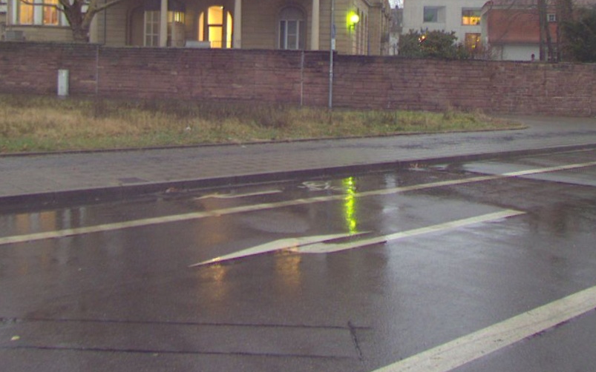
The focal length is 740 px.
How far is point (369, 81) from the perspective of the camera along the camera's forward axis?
101 ft

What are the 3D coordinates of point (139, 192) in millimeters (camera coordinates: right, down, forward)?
(-2131, 88, 9834)

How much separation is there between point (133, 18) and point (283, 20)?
953cm

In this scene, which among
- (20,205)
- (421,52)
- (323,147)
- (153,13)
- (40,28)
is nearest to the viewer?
(20,205)

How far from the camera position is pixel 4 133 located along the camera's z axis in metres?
13.0

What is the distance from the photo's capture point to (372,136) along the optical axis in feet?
57.1

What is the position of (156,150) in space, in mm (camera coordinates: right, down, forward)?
(-2558, -604, 13142)

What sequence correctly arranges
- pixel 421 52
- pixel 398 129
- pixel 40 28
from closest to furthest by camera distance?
pixel 398 129 → pixel 421 52 → pixel 40 28

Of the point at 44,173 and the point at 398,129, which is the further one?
the point at 398,129

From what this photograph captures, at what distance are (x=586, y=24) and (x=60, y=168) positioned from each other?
29.5 metres

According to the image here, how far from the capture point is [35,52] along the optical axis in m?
32.3

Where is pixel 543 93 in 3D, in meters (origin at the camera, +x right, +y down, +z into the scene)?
(10.42, -3.89, 32.35)

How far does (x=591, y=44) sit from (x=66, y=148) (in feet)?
89.5

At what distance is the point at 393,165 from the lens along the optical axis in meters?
13.9

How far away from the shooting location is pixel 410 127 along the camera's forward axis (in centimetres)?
1975

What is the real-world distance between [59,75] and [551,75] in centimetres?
2144

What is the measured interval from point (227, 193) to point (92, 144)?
12.9 ft

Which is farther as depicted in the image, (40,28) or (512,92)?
(40,28)

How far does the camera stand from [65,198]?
914 centimetres

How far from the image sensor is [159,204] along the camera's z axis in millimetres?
8956

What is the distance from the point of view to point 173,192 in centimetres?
1019

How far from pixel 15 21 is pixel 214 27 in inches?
1107
